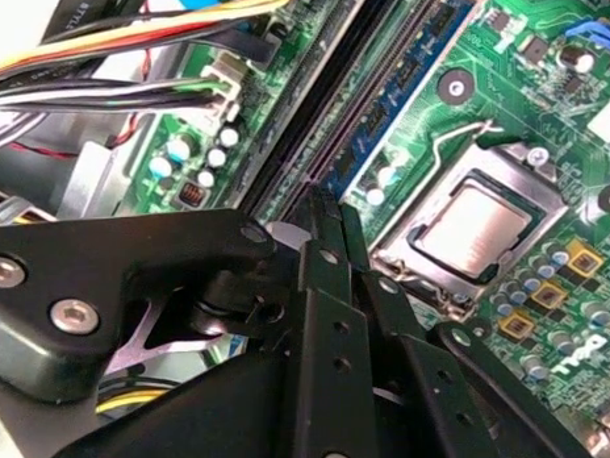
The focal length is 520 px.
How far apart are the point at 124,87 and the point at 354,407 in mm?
100

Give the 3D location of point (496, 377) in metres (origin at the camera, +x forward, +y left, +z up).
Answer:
(0.113, -0.042, -0.032)

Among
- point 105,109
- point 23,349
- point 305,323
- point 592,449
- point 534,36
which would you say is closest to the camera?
point 23,349

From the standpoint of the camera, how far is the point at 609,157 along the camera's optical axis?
0.186 m

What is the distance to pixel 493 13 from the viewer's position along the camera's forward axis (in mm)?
165

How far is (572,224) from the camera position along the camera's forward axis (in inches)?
7.80

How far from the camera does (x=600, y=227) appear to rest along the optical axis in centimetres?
20.0

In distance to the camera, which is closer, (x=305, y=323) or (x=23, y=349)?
(x=23, y=349)

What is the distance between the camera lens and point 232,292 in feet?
0.361

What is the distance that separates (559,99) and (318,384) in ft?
0.478

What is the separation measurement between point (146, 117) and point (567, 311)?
186 millimetres

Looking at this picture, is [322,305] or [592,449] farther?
[592,449]

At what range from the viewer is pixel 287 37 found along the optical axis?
0.169m

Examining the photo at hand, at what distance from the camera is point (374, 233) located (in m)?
0.203

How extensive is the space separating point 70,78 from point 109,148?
0.232ft

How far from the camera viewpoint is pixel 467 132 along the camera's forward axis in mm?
182

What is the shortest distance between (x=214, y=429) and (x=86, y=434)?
0.017 meters

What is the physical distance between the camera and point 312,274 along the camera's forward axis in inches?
4.44

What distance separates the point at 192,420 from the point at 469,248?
153 mm

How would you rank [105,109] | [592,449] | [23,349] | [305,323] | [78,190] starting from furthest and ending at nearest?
1. [592,449]
2. [78,190]
3. [105,109]
4. [305,323]
5. [23,349]

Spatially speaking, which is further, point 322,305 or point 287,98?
point 287,98

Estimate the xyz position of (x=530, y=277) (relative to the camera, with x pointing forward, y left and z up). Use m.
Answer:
(0.205, -0.088, -0.019)

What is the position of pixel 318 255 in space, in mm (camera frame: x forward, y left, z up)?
(123, -3, -6)
